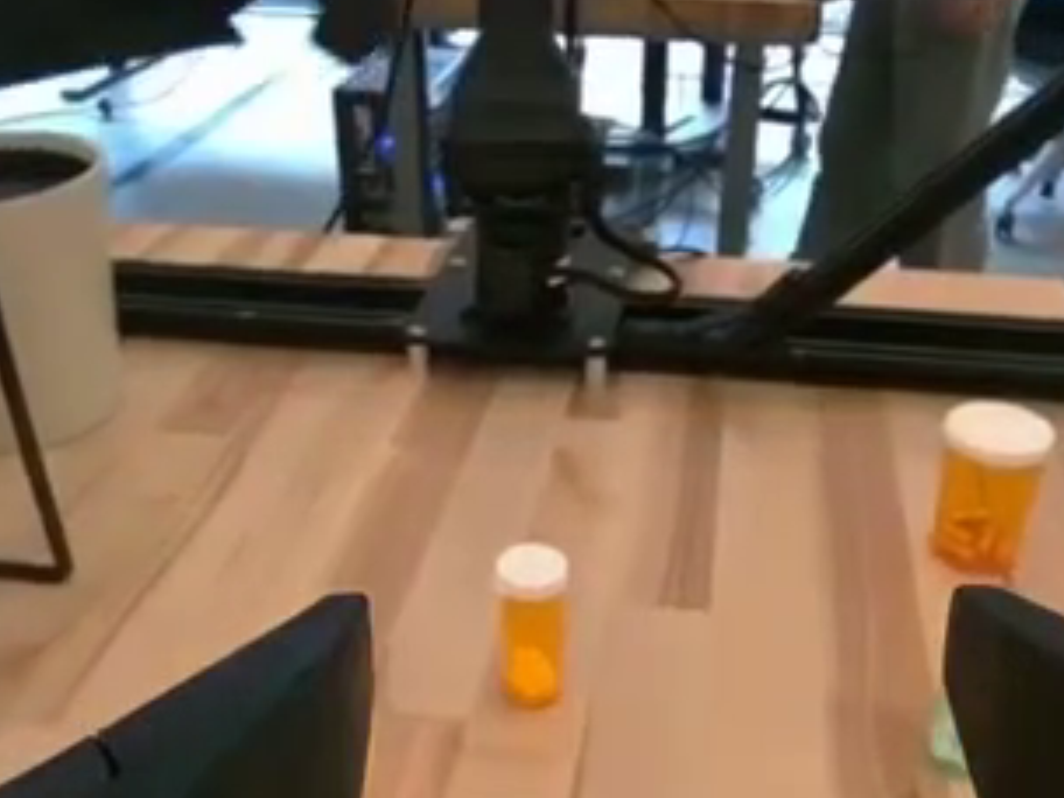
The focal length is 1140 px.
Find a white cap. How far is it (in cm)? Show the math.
Position in the image: (999, 432)
Edges: (946, 421), (1051, 447)
Size in pixels = sqrt((1051 - 946)^2 + (447 - 421)^2) = 108 px
Real size: about 4.4 cm
Depth = focal length * real size / size in pixels = 1140 * 4.4 / 108 = 46.4 cm
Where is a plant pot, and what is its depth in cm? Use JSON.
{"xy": [40, 204], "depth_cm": 54.4}
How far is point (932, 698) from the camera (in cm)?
44.3
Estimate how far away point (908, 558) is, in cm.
52.3
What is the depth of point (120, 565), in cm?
51.7
